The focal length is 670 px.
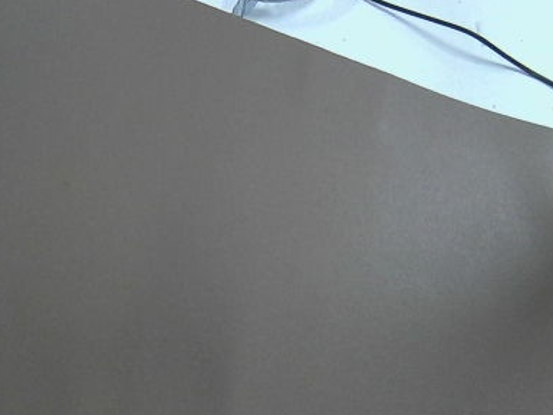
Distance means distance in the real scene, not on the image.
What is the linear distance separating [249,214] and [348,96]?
8.4cm

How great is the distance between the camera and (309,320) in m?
0.267

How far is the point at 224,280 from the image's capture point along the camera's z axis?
0.868ft

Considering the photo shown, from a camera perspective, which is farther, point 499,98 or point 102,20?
point 499,98

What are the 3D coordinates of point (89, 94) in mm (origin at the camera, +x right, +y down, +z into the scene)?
(-81, -49, 287)

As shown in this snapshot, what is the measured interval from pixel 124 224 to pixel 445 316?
13.9cm

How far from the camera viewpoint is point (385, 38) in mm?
488

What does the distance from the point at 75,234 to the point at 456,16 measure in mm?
354

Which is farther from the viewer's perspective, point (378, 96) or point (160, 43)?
point (378, 96)

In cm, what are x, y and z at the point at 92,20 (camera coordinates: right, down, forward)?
(-8.4, -8.5, 30.5)

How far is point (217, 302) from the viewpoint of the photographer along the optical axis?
260 millimetres

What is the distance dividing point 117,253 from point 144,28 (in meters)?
0.115

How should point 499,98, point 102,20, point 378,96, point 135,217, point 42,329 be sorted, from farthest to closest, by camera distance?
point 499,98 > point 378,96 > point 102,20 > point 135,217 > point 42,329

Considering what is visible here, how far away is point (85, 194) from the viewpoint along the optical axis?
265mm

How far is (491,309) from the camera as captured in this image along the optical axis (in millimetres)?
293

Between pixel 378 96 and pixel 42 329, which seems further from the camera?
pixel 378 96

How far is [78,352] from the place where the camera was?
0.235 m

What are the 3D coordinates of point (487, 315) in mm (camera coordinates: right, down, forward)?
(89, 46, 291)

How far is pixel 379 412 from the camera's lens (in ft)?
0.843

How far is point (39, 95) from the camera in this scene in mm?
280

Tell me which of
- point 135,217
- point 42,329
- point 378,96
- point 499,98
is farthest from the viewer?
point 499,98

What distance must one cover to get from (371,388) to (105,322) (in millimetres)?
106
